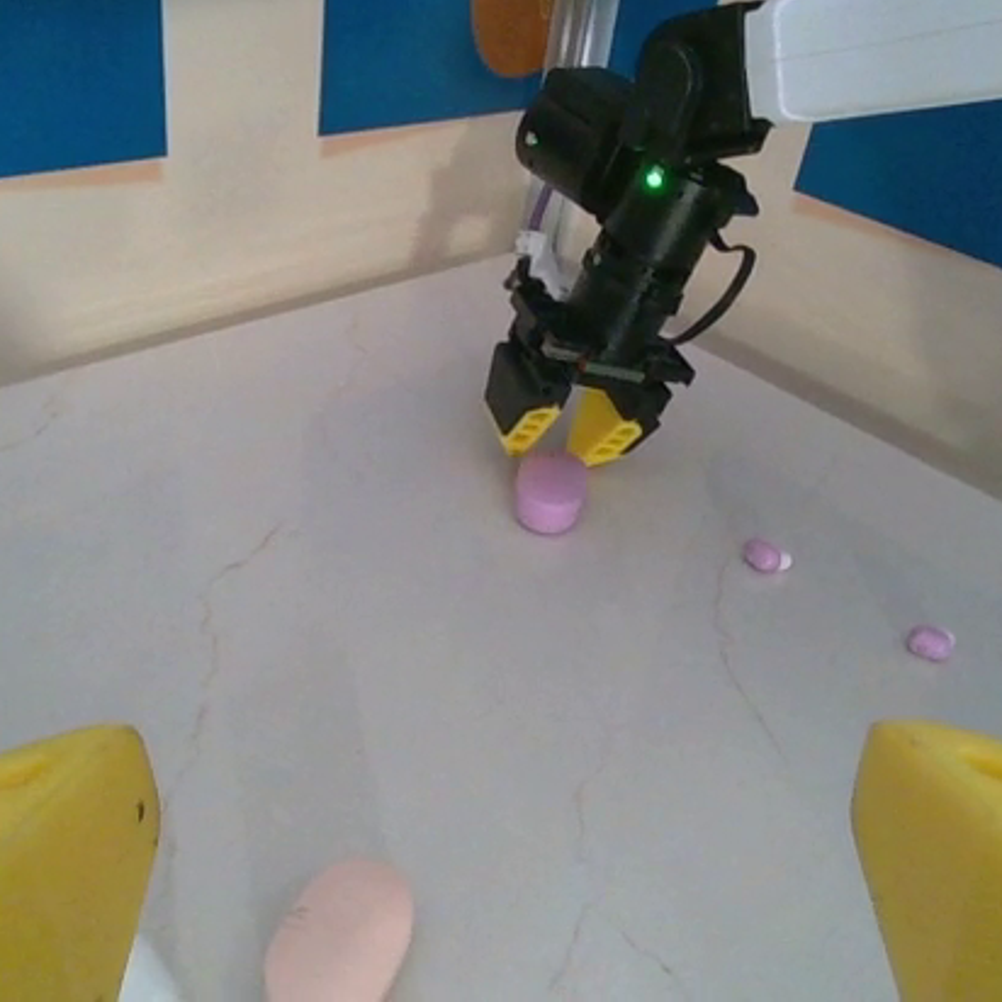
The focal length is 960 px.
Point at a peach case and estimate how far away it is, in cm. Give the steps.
Pixel: (339, 932)
Edge pixels: (278, 930), (412, 930)
Size in the image = 412 - 278 = 134 px
True size ≈ 4.7 cm
Distance from the camera = focal length · true size / size in the image = 960 · 4.7 / 134 = 33.7 cm
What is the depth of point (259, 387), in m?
0.649
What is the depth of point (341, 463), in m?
0.588
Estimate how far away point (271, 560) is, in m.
0.504
